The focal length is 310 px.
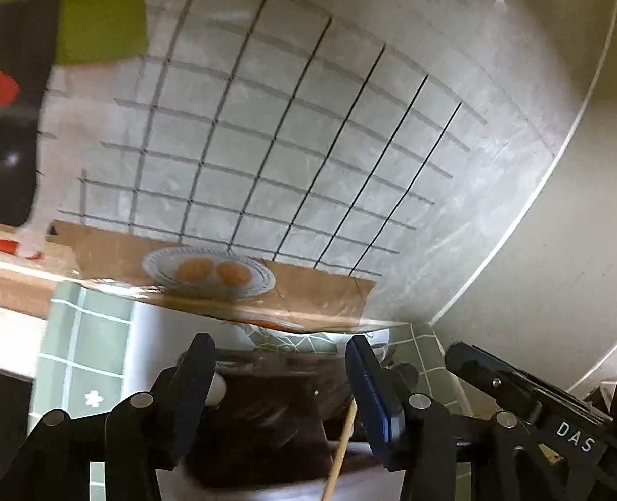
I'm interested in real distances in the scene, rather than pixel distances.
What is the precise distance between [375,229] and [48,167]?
27.0cm

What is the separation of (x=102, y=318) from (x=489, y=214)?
1.301 feet

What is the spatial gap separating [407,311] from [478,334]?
0.102 meters

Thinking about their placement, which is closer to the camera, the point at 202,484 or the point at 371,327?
the point at 202,484

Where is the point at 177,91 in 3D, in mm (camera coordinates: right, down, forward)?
(-77, -97, 157)

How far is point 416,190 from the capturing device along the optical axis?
10.02 inches

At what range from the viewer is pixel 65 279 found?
0.209 meters

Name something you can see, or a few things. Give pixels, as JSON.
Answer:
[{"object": "leaning chopstick", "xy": [328, 488]}]

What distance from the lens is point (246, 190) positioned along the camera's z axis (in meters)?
0.217

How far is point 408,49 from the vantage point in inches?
6.76

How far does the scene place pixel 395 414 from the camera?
0.074 metres

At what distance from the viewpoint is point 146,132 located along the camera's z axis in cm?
16.7

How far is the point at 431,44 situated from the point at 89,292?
1.092 feet

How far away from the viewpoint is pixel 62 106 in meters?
0.134

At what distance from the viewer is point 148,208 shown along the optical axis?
0.665 ft

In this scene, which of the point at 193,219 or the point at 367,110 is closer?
the point at 367,110

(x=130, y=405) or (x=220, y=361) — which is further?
(x=220, y=361)

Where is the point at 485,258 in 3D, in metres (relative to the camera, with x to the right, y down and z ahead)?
(0.229, 0.009, 0.353)
